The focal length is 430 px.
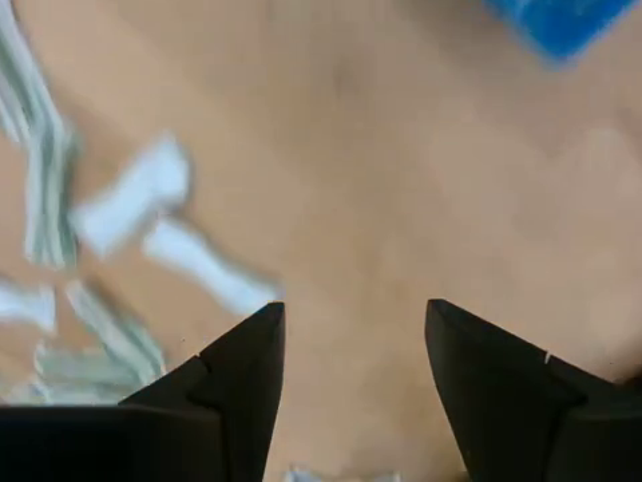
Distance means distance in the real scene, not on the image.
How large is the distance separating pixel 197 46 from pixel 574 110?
0.628 ft

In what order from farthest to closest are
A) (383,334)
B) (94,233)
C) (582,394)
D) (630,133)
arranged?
(383,334)
(94,233)
(630,133)
(582,394)

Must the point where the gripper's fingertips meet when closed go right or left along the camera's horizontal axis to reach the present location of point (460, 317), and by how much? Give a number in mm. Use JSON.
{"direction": "right", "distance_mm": 22}

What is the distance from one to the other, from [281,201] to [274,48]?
0.08 meters

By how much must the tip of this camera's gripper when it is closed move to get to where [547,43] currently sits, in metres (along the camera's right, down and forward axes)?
(0.073, -0.090, 0.047)

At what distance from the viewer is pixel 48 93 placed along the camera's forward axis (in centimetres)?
22.3

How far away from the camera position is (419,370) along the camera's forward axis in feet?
0.96

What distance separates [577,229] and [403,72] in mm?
133

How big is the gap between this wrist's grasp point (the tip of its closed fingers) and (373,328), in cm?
17.5

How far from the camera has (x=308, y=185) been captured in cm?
24.1

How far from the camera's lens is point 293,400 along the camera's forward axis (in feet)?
1.01

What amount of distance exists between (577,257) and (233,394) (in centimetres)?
25.1

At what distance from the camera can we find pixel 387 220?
0.25 meters

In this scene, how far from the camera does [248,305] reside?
0.895ft

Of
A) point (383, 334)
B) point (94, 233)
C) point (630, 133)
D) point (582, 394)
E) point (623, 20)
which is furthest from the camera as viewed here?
point (383, 334)

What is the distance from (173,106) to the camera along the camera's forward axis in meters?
0.23

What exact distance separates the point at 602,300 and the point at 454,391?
22.7cm

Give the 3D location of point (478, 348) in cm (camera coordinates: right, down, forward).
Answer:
(2.9, 2.0, 7.9)

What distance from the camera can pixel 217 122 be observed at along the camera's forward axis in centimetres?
22.8

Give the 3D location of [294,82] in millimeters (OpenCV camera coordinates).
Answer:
(-13, -80, 218)

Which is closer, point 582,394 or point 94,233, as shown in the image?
point 582,394

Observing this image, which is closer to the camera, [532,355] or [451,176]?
[532,355]

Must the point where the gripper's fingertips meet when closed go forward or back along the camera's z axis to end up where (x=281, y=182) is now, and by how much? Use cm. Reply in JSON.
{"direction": "forward", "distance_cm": 13.1}

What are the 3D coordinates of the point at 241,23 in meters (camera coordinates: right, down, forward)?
(-0.038, -0.105, 0.208)

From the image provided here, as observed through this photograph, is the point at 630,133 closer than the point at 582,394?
No

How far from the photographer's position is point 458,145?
0.752ft

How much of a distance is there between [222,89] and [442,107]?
0.368ft
